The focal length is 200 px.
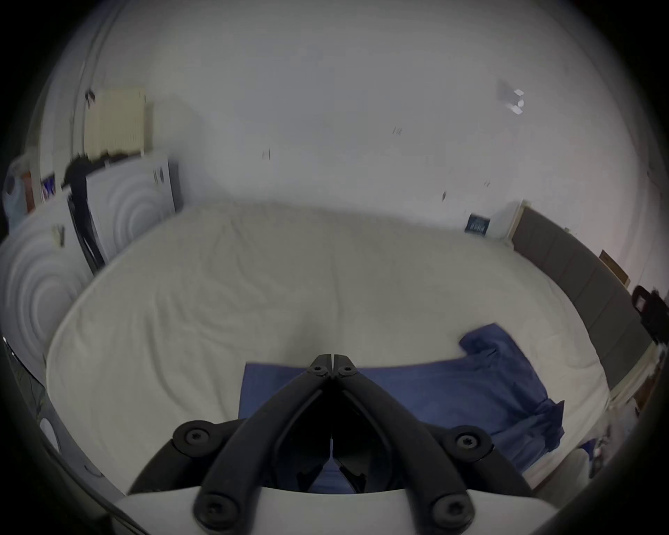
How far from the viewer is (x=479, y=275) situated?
610mm

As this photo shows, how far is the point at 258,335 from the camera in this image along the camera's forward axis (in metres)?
0.33

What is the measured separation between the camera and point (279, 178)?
0.95 meters

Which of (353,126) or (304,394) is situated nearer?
(304,394)

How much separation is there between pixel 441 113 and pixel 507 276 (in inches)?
33.36

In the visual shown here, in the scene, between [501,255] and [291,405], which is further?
[501,255]

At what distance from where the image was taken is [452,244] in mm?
811

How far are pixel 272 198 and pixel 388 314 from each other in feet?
2.95

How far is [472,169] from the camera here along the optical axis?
855 mm

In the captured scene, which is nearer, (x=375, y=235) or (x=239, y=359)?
(x=239, y=359)

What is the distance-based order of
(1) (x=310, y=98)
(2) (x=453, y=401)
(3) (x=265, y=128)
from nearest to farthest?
(2) (x=453, y=401)
(1) (x=310, y=98)
(3) (x=265, y=128)

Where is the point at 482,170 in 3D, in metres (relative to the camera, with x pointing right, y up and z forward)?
(0.854, 0.568, 0.846)

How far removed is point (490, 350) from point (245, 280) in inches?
22.75

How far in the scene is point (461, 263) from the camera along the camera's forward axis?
0.67 meters

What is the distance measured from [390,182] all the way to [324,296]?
0.78m

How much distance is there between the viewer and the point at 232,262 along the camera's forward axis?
1.631 feet

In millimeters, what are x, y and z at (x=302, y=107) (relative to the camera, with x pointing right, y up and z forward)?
(-155, 779, 745)

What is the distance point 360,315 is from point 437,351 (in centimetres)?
17.9

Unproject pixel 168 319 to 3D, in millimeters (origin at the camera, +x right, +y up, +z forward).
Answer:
(-347, -107, 309)

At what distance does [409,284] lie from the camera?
1.691ft

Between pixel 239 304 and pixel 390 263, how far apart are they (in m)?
0.44

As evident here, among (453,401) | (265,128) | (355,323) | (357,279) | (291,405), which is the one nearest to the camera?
(291,405)

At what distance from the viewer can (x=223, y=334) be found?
0.32 m
